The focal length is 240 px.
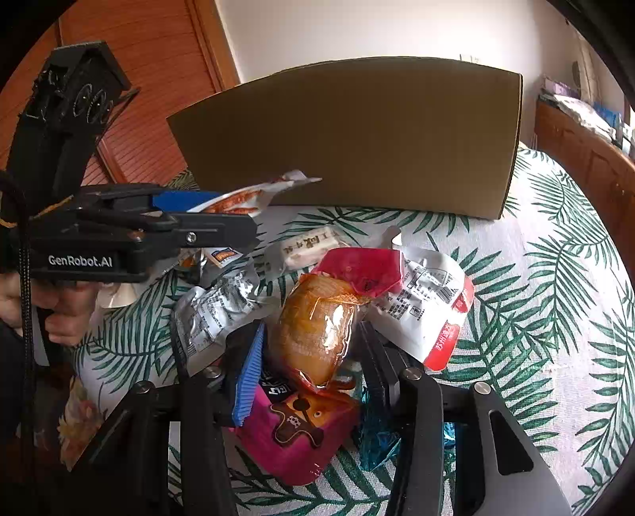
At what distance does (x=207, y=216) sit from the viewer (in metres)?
0.114

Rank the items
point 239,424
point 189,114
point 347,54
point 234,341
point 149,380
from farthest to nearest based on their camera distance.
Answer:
1. point 347,54
2. point 189,114
3. point 149,380
4. point 234,341
5. point 239,424

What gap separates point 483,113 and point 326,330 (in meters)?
0.160

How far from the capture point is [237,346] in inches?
3.63

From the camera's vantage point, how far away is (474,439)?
4.4cm

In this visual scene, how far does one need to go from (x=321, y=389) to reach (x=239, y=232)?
8.8 cm

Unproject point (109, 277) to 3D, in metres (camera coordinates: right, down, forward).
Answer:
(-0.080, 0.006, 0.073)

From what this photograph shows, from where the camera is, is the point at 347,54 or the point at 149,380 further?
the point at 347,54

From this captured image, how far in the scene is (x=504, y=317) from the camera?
0.108 m

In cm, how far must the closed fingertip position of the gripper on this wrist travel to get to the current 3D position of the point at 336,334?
3.1

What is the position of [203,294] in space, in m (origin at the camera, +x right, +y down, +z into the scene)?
(-0.074, 0.021, 0.155)

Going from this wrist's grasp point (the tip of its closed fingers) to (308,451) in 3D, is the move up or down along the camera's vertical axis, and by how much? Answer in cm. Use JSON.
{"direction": "down", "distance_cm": 3.2}

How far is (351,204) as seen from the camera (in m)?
0.205

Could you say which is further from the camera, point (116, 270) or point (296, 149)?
point (296, 149)

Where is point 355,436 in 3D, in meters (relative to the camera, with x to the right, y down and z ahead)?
(0.020, 0.080, 0.091)

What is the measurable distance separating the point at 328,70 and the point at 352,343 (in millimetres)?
159

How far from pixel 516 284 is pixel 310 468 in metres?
0.158

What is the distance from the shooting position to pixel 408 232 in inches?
6.80

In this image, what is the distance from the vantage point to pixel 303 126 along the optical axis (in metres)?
0.159

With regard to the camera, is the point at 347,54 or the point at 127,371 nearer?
the point at 127,371

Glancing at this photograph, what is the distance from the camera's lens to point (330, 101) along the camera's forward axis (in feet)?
0.451

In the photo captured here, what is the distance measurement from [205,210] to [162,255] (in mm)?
59

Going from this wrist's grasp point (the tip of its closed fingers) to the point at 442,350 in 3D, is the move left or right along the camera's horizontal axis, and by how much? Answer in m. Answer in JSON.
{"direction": "right", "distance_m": 0.065}

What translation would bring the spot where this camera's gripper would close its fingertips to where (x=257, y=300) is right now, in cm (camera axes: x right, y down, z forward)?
(-3.3, -1.4, 1.4)

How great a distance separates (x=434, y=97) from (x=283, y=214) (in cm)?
16.1

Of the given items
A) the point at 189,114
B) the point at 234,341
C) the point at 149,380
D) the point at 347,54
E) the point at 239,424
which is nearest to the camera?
the point at 239,424

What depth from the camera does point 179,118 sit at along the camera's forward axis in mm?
178
